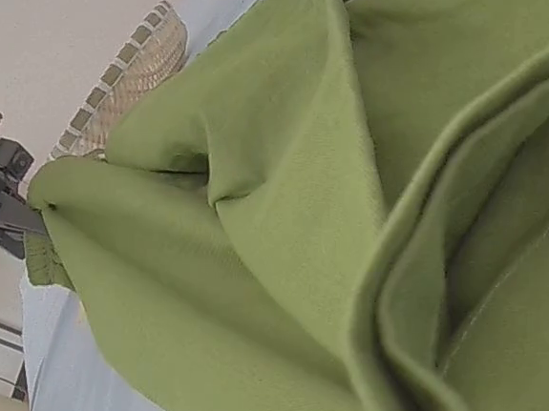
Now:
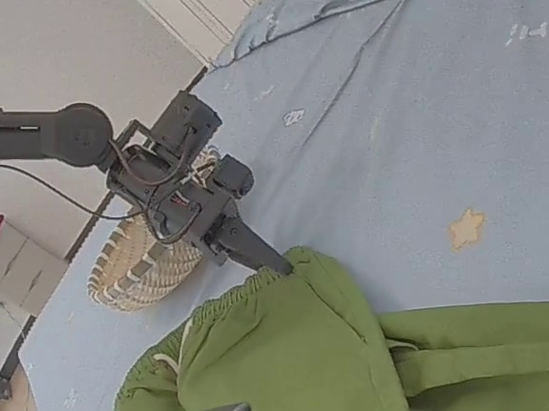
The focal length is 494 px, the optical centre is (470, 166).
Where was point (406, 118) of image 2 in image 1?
out of view
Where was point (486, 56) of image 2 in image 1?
out of view
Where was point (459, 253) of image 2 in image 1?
out of view
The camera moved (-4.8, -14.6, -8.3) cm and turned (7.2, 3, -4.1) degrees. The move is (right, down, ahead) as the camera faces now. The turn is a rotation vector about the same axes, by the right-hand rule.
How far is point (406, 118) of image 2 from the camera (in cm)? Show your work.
Match in image 1: out of view, so can't triangulate
Depth by eye ≈ 54.2 cm
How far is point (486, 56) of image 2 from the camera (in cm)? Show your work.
Match in image 1: out of view, so can't triangulate
Depth by eye ≈ 53.6 cm
